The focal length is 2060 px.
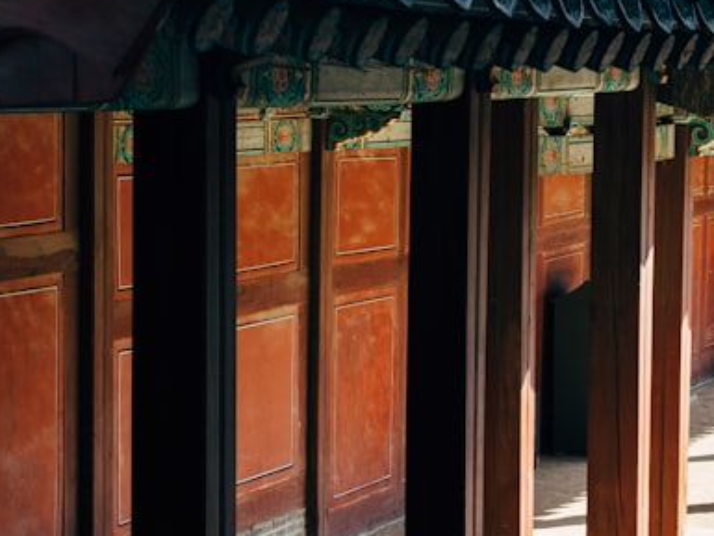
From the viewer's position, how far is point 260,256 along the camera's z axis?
9473 millimetres

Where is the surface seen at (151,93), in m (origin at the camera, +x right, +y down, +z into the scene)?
(-0.36, -0.31, 3.67)

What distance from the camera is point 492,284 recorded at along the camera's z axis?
7670 mm

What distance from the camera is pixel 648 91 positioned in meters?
8.11

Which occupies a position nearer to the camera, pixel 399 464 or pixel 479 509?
pixel 479 509

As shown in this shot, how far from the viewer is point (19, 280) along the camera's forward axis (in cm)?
807

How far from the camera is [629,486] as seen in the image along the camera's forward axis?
837 centimetres

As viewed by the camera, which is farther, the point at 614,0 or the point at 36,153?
the point at 36,153

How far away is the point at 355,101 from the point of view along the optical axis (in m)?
5.39

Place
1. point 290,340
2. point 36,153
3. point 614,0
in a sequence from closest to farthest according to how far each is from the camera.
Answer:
point 614,0 < point 36,153 < point 290,340

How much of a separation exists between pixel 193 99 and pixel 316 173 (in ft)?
19.7

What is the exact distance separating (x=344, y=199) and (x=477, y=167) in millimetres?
3917

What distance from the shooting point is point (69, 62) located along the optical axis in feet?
10.1

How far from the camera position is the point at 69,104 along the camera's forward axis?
10.3 feet

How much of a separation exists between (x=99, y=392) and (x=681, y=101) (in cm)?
273

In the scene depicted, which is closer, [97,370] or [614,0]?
[614,0]

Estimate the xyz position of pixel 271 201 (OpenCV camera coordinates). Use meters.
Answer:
(-0.39, -0.31, 9.55)

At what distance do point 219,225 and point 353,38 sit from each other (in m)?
0.52

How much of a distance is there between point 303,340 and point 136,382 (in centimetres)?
578

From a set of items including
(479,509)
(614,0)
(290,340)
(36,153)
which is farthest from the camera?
(290,340)

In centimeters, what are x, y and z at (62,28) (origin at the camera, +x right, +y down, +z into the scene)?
(-42, -34, 302)

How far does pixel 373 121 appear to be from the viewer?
905 centimetres

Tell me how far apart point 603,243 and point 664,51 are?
2.82 metres
